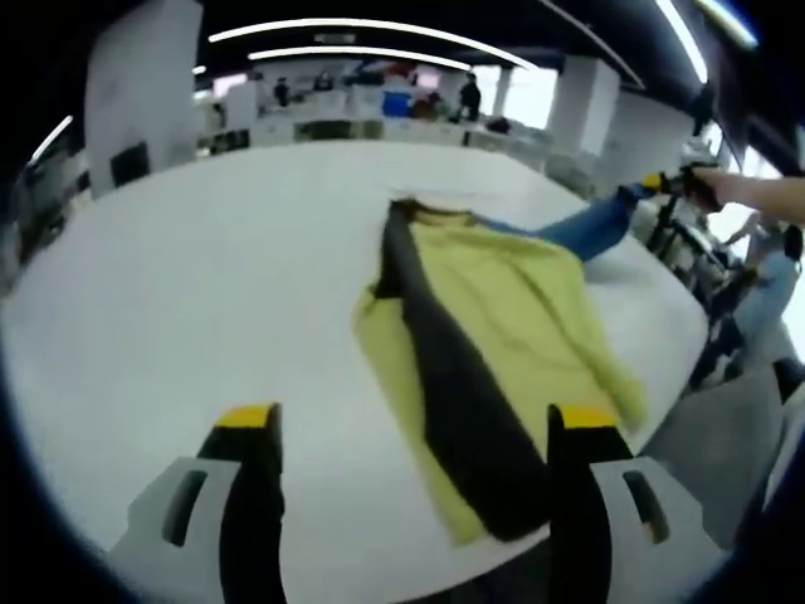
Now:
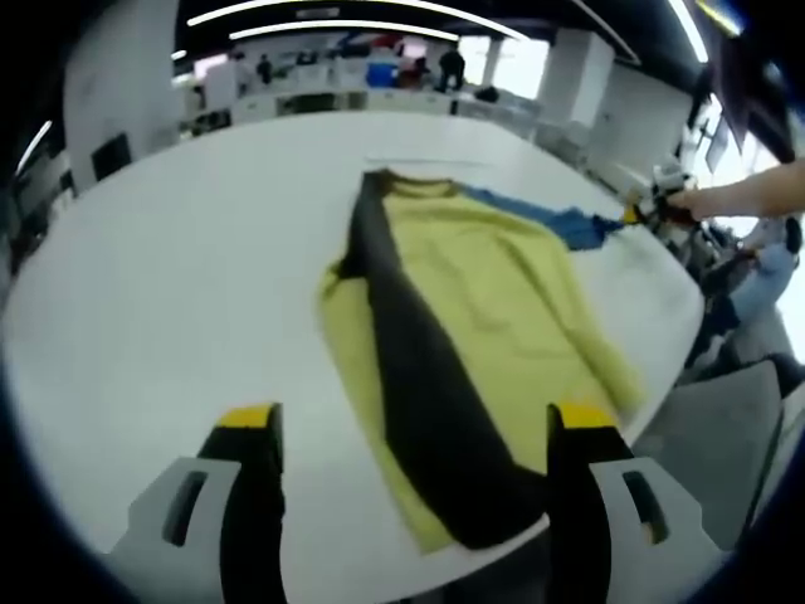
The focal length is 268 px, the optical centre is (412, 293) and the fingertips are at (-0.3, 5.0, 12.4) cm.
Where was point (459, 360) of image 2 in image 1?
[487, 369]
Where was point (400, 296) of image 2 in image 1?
[433, 314]
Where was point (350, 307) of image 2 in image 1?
[388, 325]
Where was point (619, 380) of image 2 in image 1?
[625, 392]
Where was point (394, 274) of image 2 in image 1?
[426, 295]
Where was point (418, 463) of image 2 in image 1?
[455, 462]
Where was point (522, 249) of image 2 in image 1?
[535, 274]
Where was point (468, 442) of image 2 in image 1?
[500, 440]
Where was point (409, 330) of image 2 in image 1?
[445, 346]
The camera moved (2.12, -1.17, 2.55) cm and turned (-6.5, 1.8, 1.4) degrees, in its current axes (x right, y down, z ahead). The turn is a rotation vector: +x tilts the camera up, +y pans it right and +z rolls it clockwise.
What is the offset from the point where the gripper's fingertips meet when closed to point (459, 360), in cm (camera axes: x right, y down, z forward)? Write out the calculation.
Match in image 1: (487, 369)
Lens distortion: too large to triangulate
Depth by eye ≈ 18.8 cm
Right of the camera = (x - centre x) · depth / focal length = (459 - 412) · 18.8 / 268 = 3.3 cm
Down from the camera = (y - centre y) · depth / focal length = (360 - 293) · 18.8 / 268 = 4.7 cm
Offset = (right, down, depth) - fingertips = (3.3, 4.7, 18.8) - (-0.3, 5.0, 12.4) = (3.6, -0.3, 6.4) cm
If I closed now, would that point be between the fingertips? no
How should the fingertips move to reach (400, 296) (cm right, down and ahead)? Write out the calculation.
Match in image 1: (433, 314)
Lens distortion: small
With the camera's turn undone = (433, 314) rotated by (6.5, -1.8, -1.4) degrees = (425, 283)
Disparity in x = 425 - 400 = 25 px
Pixels from centre = 425 - 412 = 13 px
Depth = (focal length · move right - pixels from centre · move ahead) / disparity = (268 · 2.12 - 13 · 2.55) / 25 = (568.16 - 33.15) / 25 = 535.01 / 25 = 21.4 cm
Right of the camera = (x - centre x) · depth / focal length = (400 - 412) · 21.4 / 268 = -1.0 cm
Down from the camera = (y - centre y) · depth / focal length = (296 - 293) · 21.4 / 268 = 0.2 cm
Offset = (right, down, depth) - fingertips = (-1.0, 0.2, 21.4) - (-0.3, 5.0, 12.4) = (-0.7, -4.8, 9.0) cm
If I closed now, would that point be between the fingertips? no
